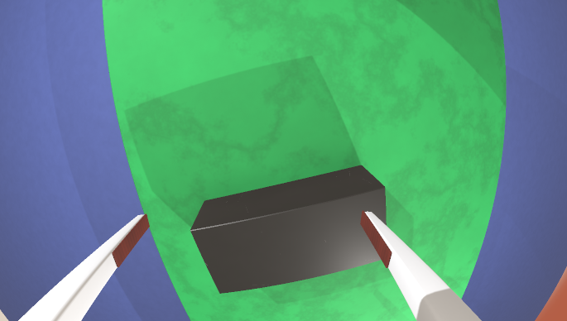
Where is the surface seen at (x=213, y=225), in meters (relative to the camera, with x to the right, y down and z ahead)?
(-0.068, 0.064, 0.241)

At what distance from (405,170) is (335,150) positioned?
0.103 metres

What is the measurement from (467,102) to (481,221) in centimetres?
21.8

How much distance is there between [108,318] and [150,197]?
7.499 feet

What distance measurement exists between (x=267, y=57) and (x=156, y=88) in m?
0.132

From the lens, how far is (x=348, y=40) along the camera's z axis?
26.3 centimetres

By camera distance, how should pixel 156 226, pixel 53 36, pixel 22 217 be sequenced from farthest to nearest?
pixel 22 217
pixel 53 36
pixel 156 226

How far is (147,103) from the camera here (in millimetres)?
267

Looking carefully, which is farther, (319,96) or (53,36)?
(53,36)

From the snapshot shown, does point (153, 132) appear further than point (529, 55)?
No

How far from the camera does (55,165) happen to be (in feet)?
3.826

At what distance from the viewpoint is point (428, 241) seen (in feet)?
1.160

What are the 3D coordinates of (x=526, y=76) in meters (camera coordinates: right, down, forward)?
(1.758, -0.625, 1.197)

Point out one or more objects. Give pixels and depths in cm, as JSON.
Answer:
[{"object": "box", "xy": [289, 230], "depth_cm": 24.6}]

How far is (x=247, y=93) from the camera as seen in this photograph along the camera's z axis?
274 mm

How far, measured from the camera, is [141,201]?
302 millimetres

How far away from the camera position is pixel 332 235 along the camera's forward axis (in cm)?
25.1

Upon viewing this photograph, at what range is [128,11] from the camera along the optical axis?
0.232 m
